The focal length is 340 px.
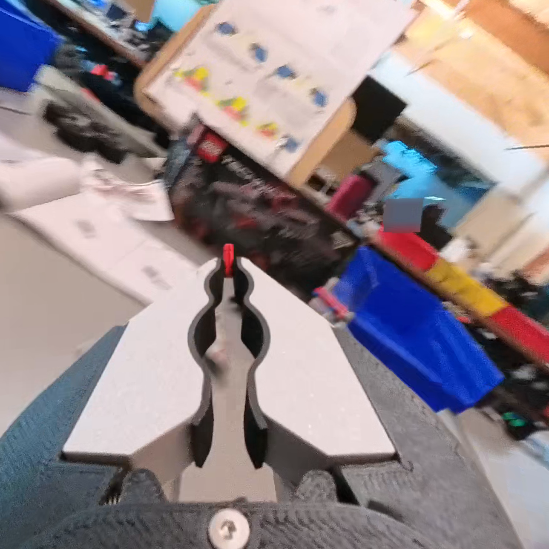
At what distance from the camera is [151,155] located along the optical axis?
718mm

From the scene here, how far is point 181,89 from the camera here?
0.59m

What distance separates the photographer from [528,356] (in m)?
1.93

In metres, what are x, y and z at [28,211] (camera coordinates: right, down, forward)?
(-0.232, -0.060, 0.296)

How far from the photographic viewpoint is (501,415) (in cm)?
72.4

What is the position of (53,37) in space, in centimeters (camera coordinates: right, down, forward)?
(-35.6, -37.8, 52.5)

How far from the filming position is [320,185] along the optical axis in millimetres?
2309

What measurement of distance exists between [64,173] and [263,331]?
14.70 inches

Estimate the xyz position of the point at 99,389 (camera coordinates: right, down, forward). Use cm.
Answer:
(-3.9, 2.5, 7.0)

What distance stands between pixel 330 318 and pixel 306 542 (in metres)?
0.29

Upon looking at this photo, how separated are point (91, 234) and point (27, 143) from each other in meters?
0.20

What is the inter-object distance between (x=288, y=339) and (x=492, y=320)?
7.265ft

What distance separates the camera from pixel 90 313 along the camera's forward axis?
252 mm

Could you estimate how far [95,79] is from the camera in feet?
7.15

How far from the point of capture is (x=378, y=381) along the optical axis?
81 mm

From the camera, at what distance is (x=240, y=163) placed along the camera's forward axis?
0.47 meters
